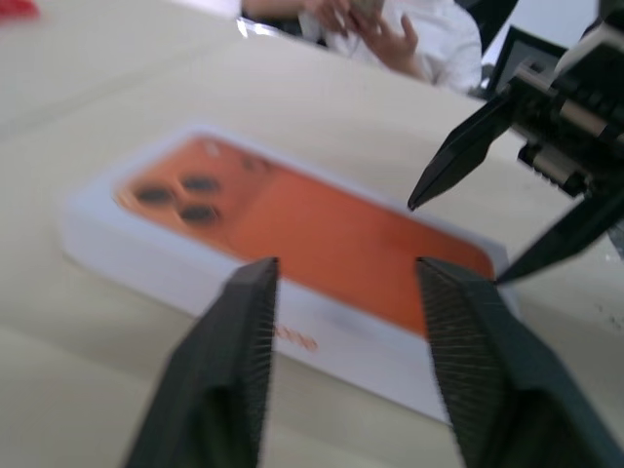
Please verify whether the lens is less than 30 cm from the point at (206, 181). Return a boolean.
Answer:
True
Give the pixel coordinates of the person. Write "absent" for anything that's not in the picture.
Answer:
(390, 30)
